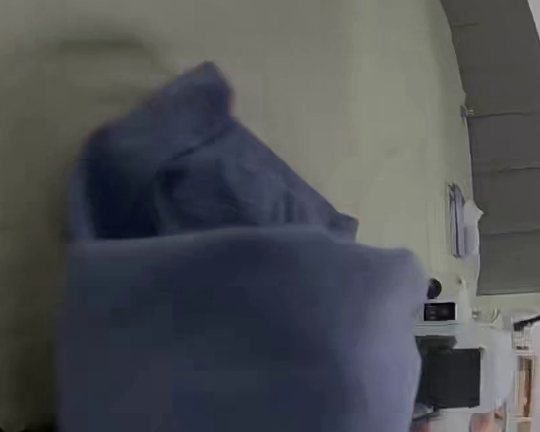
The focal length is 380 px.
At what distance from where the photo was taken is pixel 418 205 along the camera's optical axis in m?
0.420

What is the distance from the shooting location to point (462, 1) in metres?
0.921

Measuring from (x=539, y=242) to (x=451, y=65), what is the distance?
1.679 ft

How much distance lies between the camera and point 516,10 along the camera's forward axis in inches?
33.02

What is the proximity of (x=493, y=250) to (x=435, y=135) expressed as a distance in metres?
0.450

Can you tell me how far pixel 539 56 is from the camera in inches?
31.48

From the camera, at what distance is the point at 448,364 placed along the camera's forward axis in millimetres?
197

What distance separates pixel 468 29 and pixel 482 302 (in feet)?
2.594

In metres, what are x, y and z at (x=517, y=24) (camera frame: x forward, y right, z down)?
(0.836, 0.681, -0.581)

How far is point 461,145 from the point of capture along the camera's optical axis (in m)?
0.799

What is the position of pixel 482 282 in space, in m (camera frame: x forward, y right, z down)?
(0.842, 0.541, 0.167)

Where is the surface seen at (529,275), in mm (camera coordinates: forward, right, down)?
(783, 650, 146)

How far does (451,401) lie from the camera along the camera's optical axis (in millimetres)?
192

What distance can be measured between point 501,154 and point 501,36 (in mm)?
369

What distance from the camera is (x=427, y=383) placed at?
20.0cm

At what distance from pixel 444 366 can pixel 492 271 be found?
784mm

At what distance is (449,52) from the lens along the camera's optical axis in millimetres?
838
